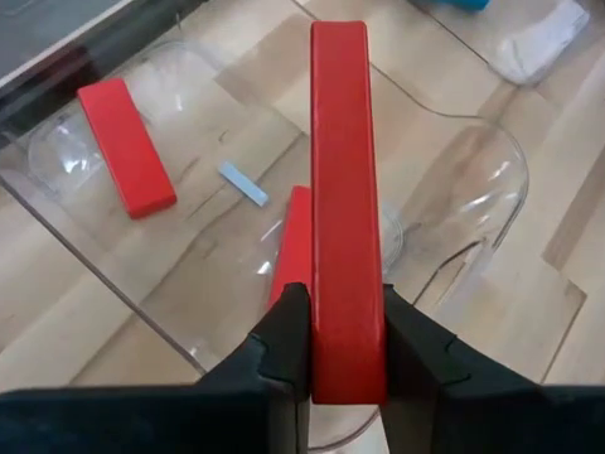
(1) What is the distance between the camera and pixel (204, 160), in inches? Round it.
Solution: 11 in
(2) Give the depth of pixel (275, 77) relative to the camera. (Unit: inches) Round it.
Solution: 12 in
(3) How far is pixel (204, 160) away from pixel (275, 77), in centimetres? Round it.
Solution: 9 cm
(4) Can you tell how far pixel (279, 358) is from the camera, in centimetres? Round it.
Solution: 7 cm
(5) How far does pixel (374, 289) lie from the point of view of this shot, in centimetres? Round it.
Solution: 8 cm
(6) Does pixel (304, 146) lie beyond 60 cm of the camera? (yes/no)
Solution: no
